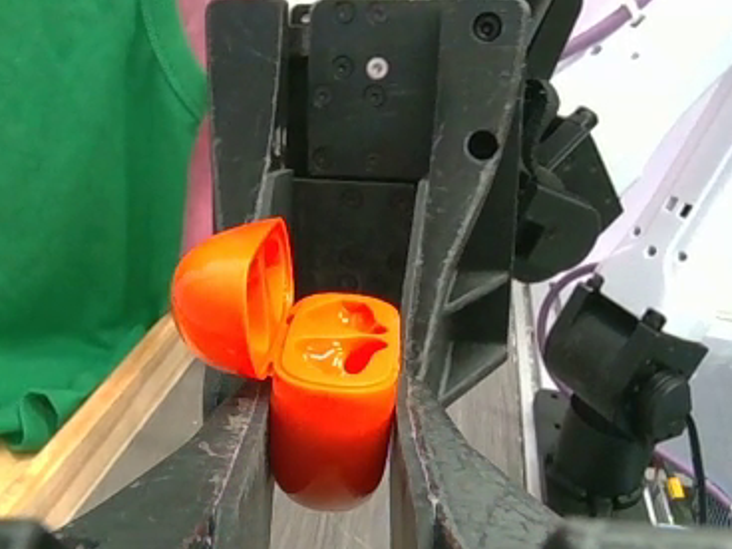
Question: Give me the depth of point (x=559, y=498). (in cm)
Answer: It's about 52.8 centimeters away.

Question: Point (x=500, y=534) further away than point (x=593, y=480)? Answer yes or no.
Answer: no

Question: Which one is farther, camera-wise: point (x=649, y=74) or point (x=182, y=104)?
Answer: That's point (x=182, y=104).

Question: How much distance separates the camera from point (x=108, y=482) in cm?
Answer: Estimated at 49.5 centimeters.

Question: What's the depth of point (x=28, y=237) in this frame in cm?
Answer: About 51.0 centimeters.

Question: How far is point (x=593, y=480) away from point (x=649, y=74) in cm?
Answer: That's roughly 28.0 centimeters.

